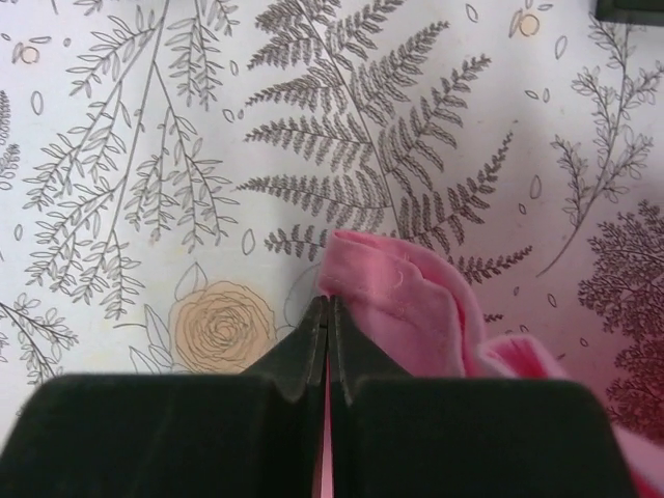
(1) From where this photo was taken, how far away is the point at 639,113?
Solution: Approx. 15.0 cm.
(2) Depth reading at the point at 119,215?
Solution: Approx. 14.8 cm.
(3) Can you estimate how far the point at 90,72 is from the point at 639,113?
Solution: Approx. 20.1 cm.
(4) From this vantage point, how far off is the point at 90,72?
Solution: Approx. 14.3 cm.
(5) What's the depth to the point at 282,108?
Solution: Approx. 14.6 cm.
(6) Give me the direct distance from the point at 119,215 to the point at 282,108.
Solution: Approx. 7.1 cm.
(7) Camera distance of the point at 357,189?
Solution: Approx. 15.0 cm.
